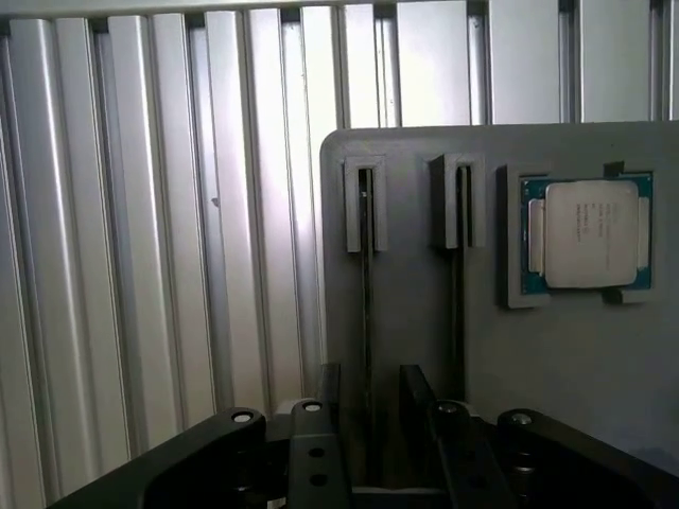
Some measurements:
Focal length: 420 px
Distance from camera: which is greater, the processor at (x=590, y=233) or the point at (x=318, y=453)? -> The processor at (x=590, y=233)
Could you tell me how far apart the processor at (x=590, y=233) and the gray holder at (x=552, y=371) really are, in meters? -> About 0.062 meters
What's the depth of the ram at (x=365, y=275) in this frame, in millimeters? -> About 173 millimeters
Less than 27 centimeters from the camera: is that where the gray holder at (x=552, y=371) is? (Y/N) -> Y
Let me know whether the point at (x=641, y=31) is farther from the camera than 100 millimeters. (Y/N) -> Y
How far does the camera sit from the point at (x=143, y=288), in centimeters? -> About 18.4 centimeters
